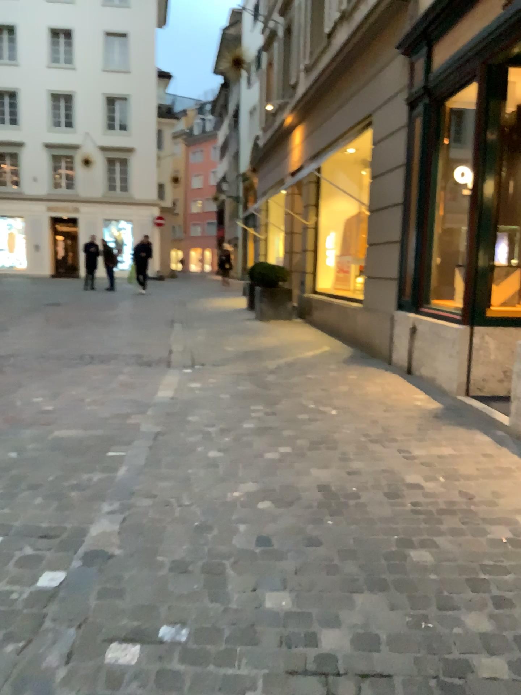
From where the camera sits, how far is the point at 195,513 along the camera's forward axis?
271 cm

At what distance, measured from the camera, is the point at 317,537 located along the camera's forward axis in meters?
2.52

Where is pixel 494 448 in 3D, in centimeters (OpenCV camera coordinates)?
(149, 69, 371)

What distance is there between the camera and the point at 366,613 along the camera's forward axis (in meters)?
1.99

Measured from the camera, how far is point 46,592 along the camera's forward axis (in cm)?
204

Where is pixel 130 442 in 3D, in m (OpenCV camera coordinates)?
(-0.81, 0.64, 3.66)

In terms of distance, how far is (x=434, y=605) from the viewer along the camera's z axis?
204 cm

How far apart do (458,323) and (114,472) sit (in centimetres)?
321

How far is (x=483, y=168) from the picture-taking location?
4680 mm

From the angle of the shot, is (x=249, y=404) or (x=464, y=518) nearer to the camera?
(x=464, y=518)

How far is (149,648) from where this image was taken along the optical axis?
70.1 inches

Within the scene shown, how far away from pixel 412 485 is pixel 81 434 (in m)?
2.08

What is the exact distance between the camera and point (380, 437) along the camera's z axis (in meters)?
3.89

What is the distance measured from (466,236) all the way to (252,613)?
3.79m

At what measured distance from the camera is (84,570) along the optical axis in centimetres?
219

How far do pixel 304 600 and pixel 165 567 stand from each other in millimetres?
548

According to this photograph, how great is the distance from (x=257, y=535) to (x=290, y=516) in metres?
0.24

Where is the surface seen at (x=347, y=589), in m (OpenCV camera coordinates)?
(0.32, 0.91, 2.13)

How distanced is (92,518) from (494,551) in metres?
1.73
